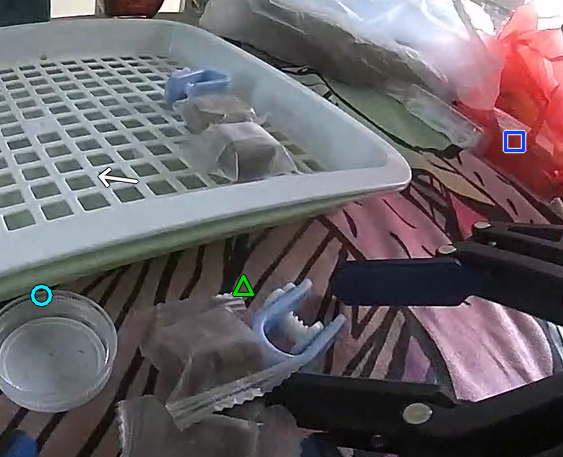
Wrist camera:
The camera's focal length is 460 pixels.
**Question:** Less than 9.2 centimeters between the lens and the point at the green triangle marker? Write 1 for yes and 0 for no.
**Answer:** 0

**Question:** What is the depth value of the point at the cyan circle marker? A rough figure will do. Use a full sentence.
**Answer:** The distance from the camera to the point at the cyan circle marker is 13 centimeters.

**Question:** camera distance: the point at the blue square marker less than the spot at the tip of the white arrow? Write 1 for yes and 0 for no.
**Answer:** 0

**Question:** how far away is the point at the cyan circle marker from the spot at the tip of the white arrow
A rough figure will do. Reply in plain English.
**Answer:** Straight-line distance, the spot at the tip of the white arrow to the point at the cyan circle marker: 7 centimeters.

